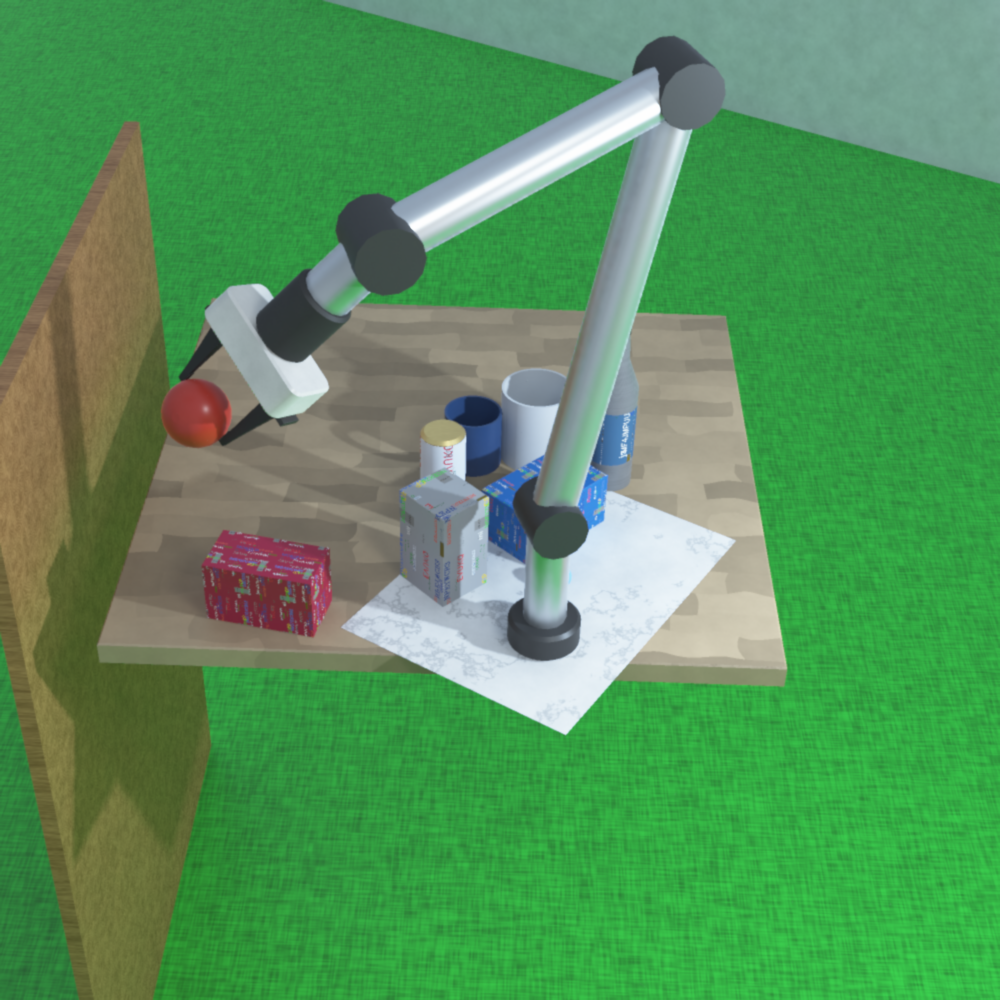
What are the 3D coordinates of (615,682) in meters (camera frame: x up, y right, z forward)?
(-0.353, 0.223, 3.113)

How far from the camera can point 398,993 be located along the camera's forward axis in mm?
2534

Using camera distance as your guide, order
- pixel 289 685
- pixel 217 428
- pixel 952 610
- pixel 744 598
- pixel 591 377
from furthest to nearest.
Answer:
pixel 952 610 → pixel 289 685 → pixel 744 598 → pixel 591 377 → pixel 217 428

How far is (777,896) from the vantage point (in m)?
2.707

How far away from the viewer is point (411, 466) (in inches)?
80.62

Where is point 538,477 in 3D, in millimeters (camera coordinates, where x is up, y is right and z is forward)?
(23, 40, 1665)

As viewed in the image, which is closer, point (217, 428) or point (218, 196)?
point (217, 428)

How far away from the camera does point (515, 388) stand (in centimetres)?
205.5

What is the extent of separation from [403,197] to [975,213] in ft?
5.544

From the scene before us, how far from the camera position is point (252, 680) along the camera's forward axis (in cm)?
309.1

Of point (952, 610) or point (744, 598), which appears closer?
point (744, 598)

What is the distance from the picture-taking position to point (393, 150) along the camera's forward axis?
4.998 metres

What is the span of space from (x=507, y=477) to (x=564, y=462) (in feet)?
0.965

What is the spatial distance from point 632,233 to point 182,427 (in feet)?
1.472

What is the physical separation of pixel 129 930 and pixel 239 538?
2.720 ft

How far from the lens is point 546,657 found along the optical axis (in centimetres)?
175.5

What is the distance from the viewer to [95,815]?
2111 mm

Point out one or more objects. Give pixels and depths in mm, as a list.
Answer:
- mug (479, 432): 1994 mm
